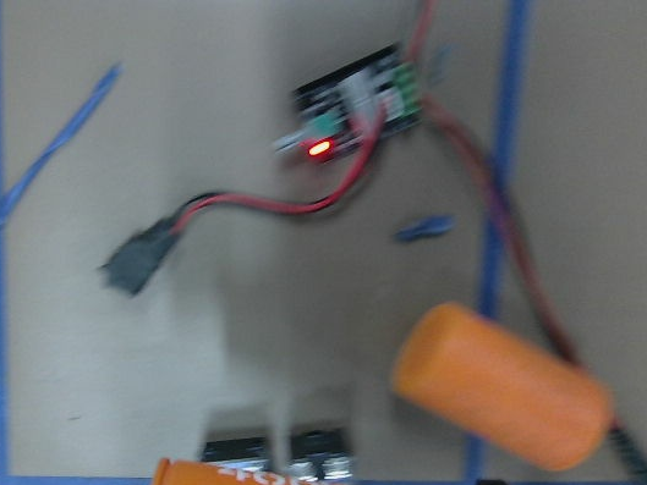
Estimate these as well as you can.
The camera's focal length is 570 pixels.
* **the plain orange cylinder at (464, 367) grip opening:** 4.6 cm
